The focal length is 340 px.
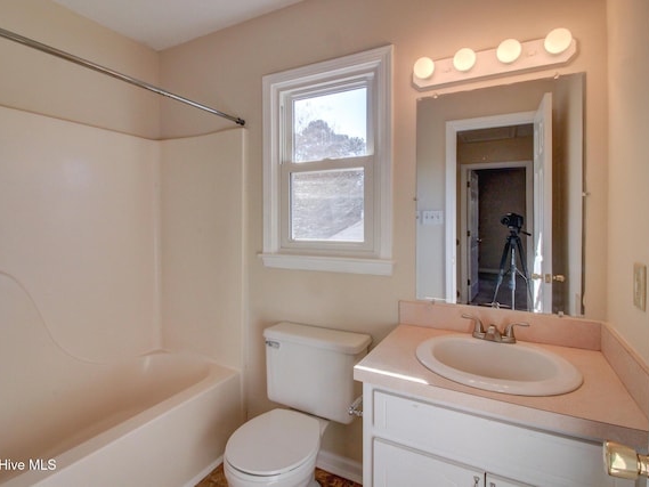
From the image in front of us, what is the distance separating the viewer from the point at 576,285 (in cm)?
135

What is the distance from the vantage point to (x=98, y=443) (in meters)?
1.37

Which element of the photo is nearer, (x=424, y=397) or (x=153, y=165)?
(x=424, y=397)

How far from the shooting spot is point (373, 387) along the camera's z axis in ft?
3.82

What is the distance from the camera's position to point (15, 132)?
165cm

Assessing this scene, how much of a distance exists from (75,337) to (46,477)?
0.91 meters

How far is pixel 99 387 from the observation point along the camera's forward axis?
2005mm

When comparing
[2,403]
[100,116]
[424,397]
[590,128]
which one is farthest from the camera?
[100,116]

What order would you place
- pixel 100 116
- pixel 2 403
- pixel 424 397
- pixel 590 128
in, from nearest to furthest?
pixel 424 397, pixel 590 128, pixel 2 403, pixel 100 116

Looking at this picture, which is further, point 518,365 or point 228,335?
point 228,335

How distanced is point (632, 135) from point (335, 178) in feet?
3.90

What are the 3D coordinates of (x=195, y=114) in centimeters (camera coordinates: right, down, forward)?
(-87, -87, 225)

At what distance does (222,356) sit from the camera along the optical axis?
2127 mm

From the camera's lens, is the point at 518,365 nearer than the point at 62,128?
Yes

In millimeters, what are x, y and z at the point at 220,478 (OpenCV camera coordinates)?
(-558, 1261, 1803)

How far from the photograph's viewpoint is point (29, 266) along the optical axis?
173 centimetres

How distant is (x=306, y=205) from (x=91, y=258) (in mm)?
1331

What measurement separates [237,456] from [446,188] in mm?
1445

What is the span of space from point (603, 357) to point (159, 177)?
8.44ft

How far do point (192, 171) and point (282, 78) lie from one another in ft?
2.74

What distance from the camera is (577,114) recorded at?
132cm

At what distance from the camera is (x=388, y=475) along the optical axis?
115cm

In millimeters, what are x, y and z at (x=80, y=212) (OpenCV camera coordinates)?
(-1422, -179, 1938)
